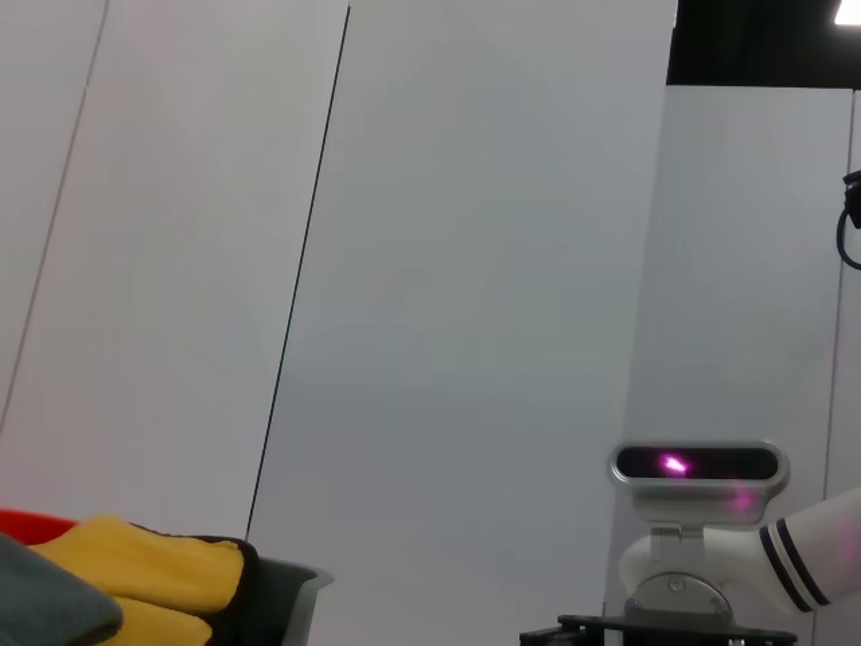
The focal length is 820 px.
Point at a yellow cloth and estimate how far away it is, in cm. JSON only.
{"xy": [178, 572], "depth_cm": 45.5}
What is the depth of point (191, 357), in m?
0.780
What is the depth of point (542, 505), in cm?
89.1
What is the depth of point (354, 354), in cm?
94.4
